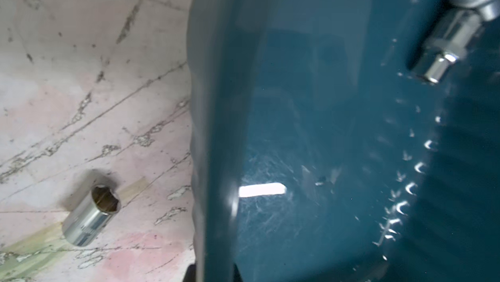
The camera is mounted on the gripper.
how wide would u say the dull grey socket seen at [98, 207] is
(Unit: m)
roughly 0.016 m
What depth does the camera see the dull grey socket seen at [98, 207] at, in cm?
I'd say 12.8 cm.
